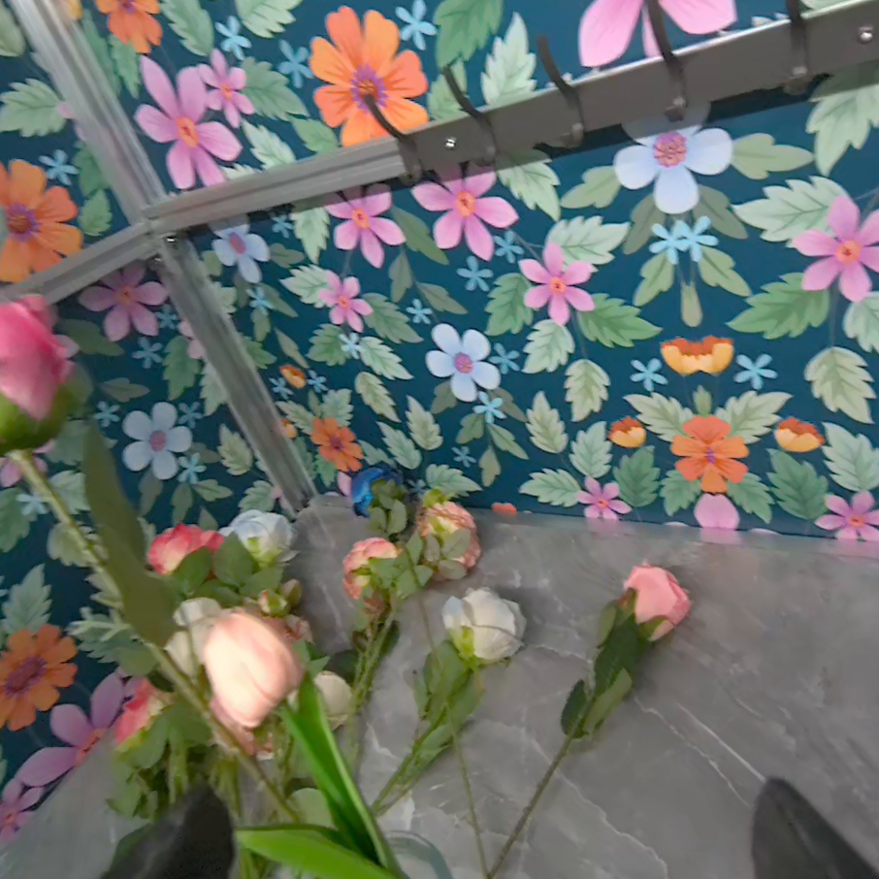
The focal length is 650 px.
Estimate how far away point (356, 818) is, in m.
0.26
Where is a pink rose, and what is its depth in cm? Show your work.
Position in the image: (255, 671)
Endpoints: (210, 631), (279, 702)
Apparent size = √((279 − 210)² + (702 − 631)²) = 99 px
Real size ≈ 3.7 cm
Distance = focal length × real size ÷ apparent size = 650 × 3.7 ÷ 99 = 24.3 cm
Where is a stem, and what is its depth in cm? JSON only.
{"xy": [494, 869], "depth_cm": 46.0}
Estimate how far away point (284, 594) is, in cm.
74.2
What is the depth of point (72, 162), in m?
0.72
